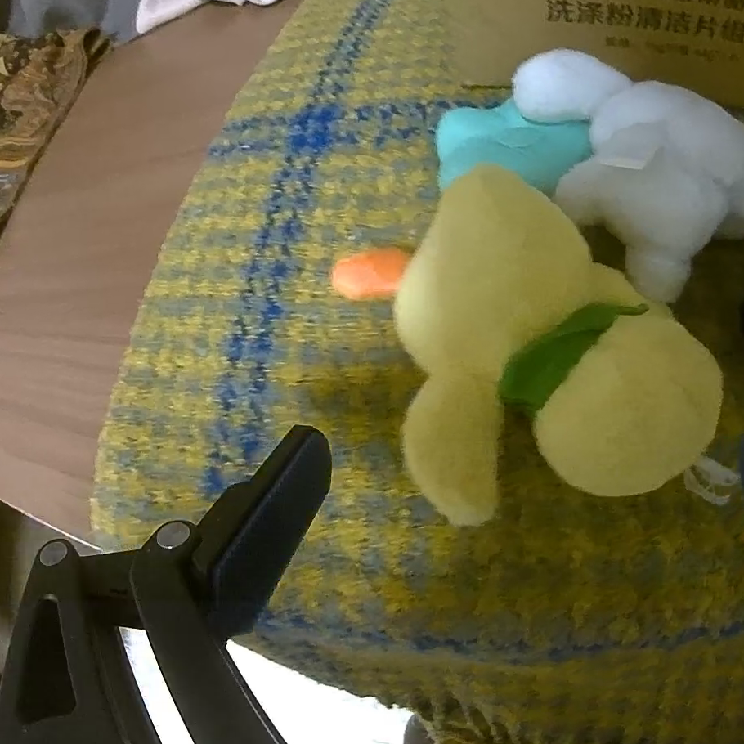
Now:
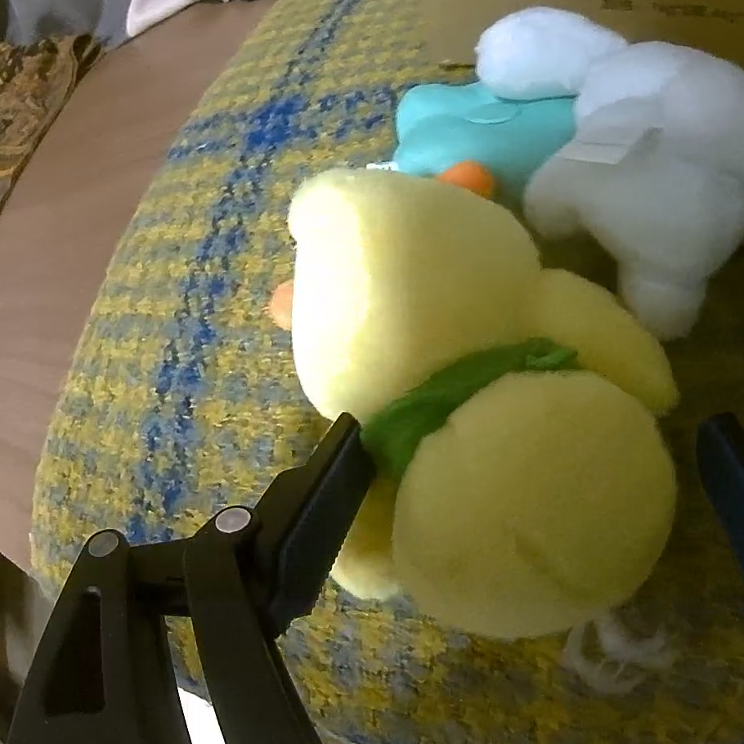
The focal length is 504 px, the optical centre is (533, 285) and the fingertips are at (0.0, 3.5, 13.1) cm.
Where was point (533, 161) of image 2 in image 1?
[557, 173]
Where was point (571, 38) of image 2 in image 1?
[590, 75]
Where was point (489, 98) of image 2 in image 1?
[518, 122]
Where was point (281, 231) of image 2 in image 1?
[337, 224]
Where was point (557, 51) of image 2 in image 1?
[580, 86]
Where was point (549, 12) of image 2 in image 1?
[572, 54]
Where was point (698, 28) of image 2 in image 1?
[682, 64]
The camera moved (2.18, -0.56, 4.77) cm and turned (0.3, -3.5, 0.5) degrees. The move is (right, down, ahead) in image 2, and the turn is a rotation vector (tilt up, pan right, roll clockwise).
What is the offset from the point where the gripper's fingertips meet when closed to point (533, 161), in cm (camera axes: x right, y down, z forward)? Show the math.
In image 1: (557, 173)
Lens distortion: small
Corrected for the turn = (557, 173) rotated by (-0.3, 3.5, -0.5) degrees = (587, 175)
Disparity in x = 587 − 533 = 54 px
Pixels from centre = 587 − 533 = 54 px
Depth = (focal length × move right − pixels from centre × move ahead) / disparity = (504 × 2.18 − 54 × 4.77) / 54 = (1098.72 − 257.58) / 54 = 841.14 / 54 = 15.6 cm
Right of the camera = (x − centre x) × depth / focal length = (533 − 533) × 15.6 / 504 = 0.0 cm
Down from the camera = (y − centre y) × depth / focal length = (161 − 285) × 15.6 / 504 = -3.8 cm
From the fingertips = (right, down, depth) − fingertips = (0.0, -3.8, 15.6) − (0.0, 3.5, 13.1) = (0.0, -7.3, 2.5) cm
Between the fingers? no
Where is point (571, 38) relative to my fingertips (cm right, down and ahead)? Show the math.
In image 1: (590, 75)
Lens distortion: large, but it has little effect on this depth
Corrected for the turn = (590, 75) rotated by (-0.3, 3.5, -0.5) degrees = (619, 76)
Disparity in x = 619 − 571 = 48 px
Pixels from centre = 619 − 533 = 86 px
Depth = (focal length × move right − pixels from centre × move ahead) / disparity = (504 × 2.18 − 86 × 4.77) / 48 = (1098.72 − 410.22) / 48 = 688.5 / 48 = 14.3 cm
Right of the camera ≈ 1.2 cm
Down from the camera ≈ -7.7 cm
From the fingertips = (right, down, depth) − fingertips = (1.2, -7.7, 14.3) − (0.0, 3.5, 13.1) = (1.2, -11.2, 1.2) cm
Between the fingers? no
